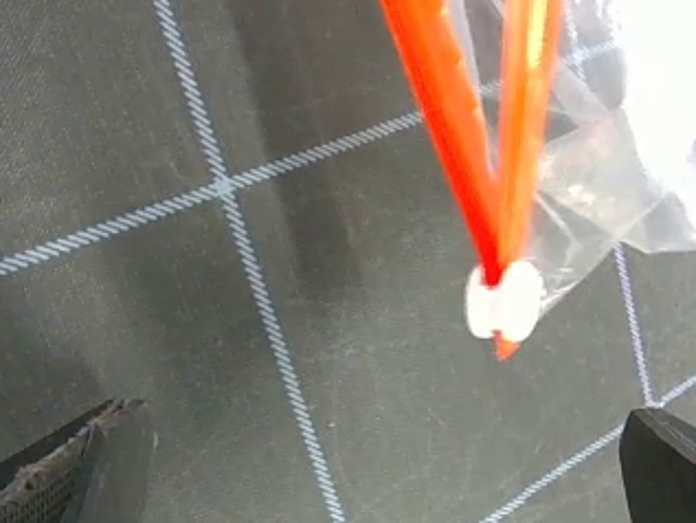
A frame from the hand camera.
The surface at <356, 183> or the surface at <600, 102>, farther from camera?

The surface at <600, 102> is further away.

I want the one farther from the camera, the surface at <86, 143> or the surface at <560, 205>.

The surface at <560, 205>.

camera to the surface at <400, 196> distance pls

It's about 0.208 m away.

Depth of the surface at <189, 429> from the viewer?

It's about 0.185 m away.

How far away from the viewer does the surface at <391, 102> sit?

Maybe 0.206 m.

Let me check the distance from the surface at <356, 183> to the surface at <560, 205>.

It's about 0.059 m.

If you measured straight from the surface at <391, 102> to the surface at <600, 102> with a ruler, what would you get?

Somewhere around 0.065 m.

